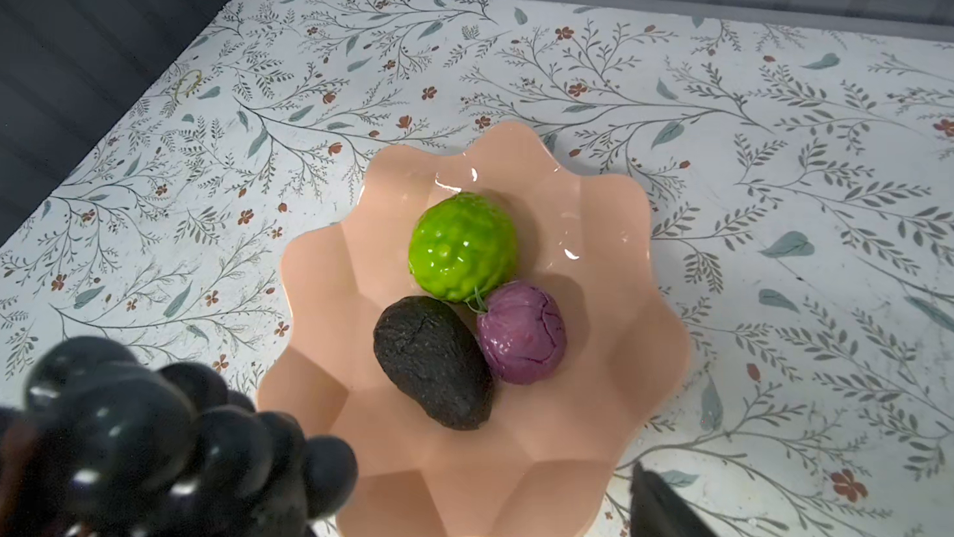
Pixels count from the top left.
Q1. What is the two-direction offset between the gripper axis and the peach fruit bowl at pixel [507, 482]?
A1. Right 22 mm and down 125 mm.

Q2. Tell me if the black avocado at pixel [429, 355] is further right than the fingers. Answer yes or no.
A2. No.

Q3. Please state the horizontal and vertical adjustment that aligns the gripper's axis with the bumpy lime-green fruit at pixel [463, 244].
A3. Left 1 mm and down 30 mm.

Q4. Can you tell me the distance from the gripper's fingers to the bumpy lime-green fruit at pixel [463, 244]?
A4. 176 mm.

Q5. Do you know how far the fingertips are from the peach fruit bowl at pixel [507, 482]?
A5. 158 mm.

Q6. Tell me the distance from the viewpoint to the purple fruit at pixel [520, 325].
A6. 249 mm.

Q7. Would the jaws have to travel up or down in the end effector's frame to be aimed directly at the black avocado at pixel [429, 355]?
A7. Down.

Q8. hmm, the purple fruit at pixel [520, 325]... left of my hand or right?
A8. Right.

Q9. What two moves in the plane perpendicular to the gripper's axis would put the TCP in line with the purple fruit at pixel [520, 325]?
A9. Right 31 mm and down 62 mm.

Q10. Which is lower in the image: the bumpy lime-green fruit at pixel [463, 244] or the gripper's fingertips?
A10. The gripper's fingertips.

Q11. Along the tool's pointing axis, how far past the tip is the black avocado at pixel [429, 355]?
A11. 140 mm.

